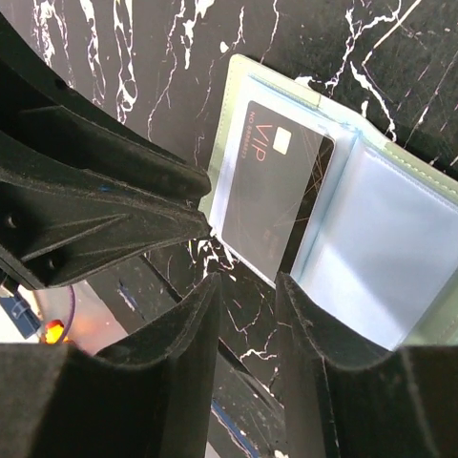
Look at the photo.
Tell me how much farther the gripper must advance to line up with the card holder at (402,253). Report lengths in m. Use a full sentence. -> The approach-axis offset between the TCP and the card holder at (402,253) is 0.007 m.
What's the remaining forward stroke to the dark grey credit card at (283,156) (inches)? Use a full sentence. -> The axial distance from the jaws to the dark grey credit card at (283,156) is 2.6 in.
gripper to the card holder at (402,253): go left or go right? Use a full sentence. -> In this image, the card holder at (402,253) sits on the gripper's right.
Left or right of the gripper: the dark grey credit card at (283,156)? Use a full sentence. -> Aligning the TCP with the dark grey credit card at (283,156) requires a shift to the right.
